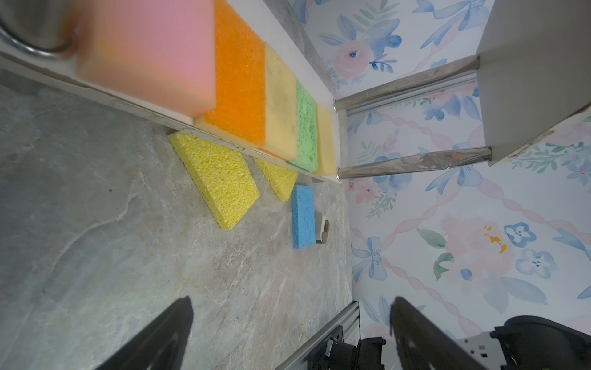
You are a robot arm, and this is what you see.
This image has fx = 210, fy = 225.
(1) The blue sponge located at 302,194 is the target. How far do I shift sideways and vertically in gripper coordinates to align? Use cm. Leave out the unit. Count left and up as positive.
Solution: -2.5, -12.2
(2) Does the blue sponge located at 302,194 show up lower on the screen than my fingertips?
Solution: no
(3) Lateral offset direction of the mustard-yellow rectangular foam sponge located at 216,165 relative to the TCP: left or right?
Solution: left
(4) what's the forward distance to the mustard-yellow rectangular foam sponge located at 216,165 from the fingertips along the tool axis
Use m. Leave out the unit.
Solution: 0.173
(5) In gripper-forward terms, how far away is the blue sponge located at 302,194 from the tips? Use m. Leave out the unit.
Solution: 0.324
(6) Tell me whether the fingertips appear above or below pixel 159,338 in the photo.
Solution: above
